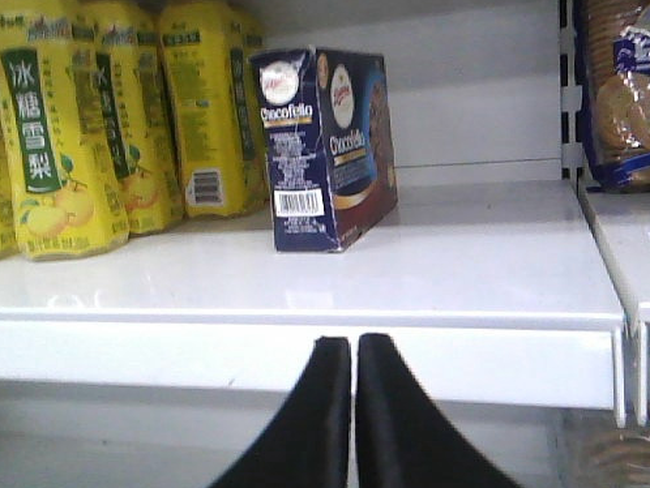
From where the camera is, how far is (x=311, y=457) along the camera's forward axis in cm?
7.7

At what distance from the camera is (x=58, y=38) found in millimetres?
400

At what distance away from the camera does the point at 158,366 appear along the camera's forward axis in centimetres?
29.8

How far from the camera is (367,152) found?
0.433 metres

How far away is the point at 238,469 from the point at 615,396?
0.201 metres

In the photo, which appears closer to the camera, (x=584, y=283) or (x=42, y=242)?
(x=584, y=283)

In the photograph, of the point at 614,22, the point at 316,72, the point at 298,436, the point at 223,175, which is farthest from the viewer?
the point at 223,175

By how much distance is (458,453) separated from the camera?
0.078 meters

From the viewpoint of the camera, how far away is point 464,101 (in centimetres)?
56.8

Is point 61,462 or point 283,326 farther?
point 61,462

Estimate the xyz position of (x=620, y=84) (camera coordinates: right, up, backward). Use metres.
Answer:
(0.209, 0.113, -0.446)

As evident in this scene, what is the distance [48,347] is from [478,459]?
28.6 cm

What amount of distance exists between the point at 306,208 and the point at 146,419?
0.493 m

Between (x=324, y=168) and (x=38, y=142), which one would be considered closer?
(x=324, y=168)

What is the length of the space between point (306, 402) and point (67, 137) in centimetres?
37.1

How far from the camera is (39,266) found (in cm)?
42.3

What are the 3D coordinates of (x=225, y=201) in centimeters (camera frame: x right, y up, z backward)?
(-8.1, 3.4, -52.1)

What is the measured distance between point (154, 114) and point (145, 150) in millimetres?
31

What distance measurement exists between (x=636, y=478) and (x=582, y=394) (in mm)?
303

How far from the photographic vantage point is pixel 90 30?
429 mm

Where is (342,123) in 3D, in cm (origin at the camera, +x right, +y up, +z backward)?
(1.1, 7.5, -39.3)

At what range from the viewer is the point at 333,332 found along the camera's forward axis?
0.273 m

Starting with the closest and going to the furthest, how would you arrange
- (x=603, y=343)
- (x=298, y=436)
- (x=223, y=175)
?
(x=298, y=436), (x=603, y=343), (x=223, y=175)
